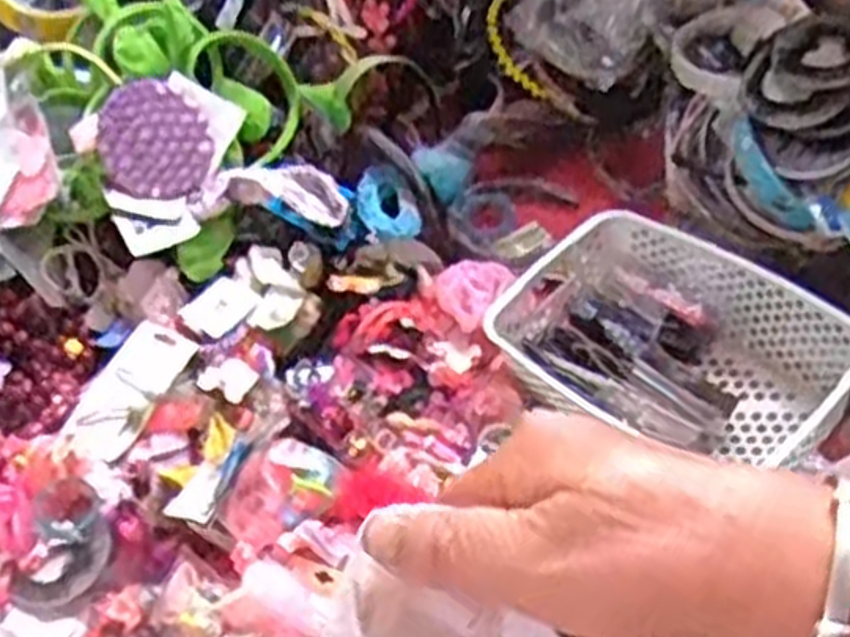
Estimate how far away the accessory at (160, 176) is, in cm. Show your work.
Edges: (173, 73), (173, 247)
Real size ≈ 15.4 cm
Size in pixels = 247 - 73 = 174 px
Focal length ≈ 1100 px
Distance = focal length · real size / size in pixels = 1100 · 15.4 / 174 = 97.4 cm
